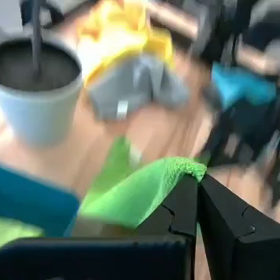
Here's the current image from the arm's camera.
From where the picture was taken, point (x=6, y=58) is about 0.39 metres away.
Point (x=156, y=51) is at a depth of 0.60 metres.
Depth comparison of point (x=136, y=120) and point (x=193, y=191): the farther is point (x=136, y=120).
